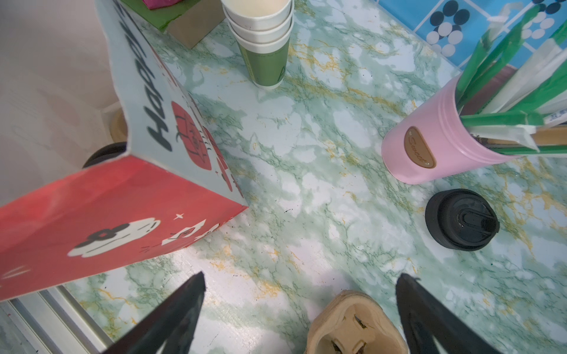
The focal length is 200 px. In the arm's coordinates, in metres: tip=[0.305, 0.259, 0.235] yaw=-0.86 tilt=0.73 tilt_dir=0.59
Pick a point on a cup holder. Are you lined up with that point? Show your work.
Cup holder: at (353, 325)
Where the gripper would land if lowered vertically: (279, 246)
Offset right in the image: about 0.101 m
Offset up in the image: about -0.094 m
Image right, in the arm's axes = (cos(yaw), sin(yaw)) = (cos(-0.86), sin(-0.86)) = (0.652, -0.758)
Image up, in the arm's axes = (-sin(yaw), cos(yaw)) = (0.758, 0.652)
Move = offset right * image right + offset up * image up = 0.101 * (0.652, -0.758) + (-0.094) * (0.758, 0.652) = (-0.005, -0.138) m
New position = tip + move = (0.305, 0.259) + (-0.005, -0.138) = (0.300, 0.121) m
Distance to move = sqrt((-0.005)^2 + (-0.138)^2) = 0.138 m
Lined up (within 0.02 m)? 0.138 >= 0.02, so no
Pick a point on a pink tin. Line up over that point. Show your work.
Pink tin: at (430, 153)
Where the gripper would land if lowered vertically: (279, 246)
Offset right in the image: about 0.184 m
Offset up in the image: about 0.114 m
Image right, in the arm's axes = (cos(yaw), sin(yaw)) = (cos(-0.86), sin(-0.86)) = (0.652, -0.758)
Image up, in the arm's axes = (-sin(yaw), cos(yaw)) = (0.758, 0.652)
Move = offset right * image right + offset up * image up = 0.184 * (0.652, -0.758) + 0.114 * (0.758, 0.652) = (0.206, -0.065) m
New position = tip + move = (0.305, 0.259) + (0.206, -0.065) = (0.511, 0.194) m
Distance to move = sqrt(0.206^2 + (-0.065)^2) = 0.216 m
Already lined up (within 0.02 m)? 0.216 >= 0.02, so no
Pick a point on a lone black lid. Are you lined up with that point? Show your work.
Lone black lid: at (462, 219)
Where the gripper would land if lowered vertically: (279, 246)
Offset right in the image: about 0.275 m
Offset up in the image: about 0.040 m
Image right, in the arm's axes = (cos(yaw), sin(yaw)) = (cos(-0.86), sin(-0.86)) = (0.652, -0.758)
Image up, in the arm's axes = (-sin(yaw), cos(yaw)) = (0.758, 0.652)
Move = offset right * image right + offset up * image up = 0.275 * (0.652, -0.758) + 0.040 * (0.758, 0.652) = (0.210, -0.182) m
New position = tip + move = (0.305, 0.259) + (0.210, -0.182) = (0.515, 0.077) m
Distance to move = sqrt(0.210^2 + (-0.182)^2) = 0.278 m
Lined up (within 0.02 m)? 0.278 >= 0.02, so no
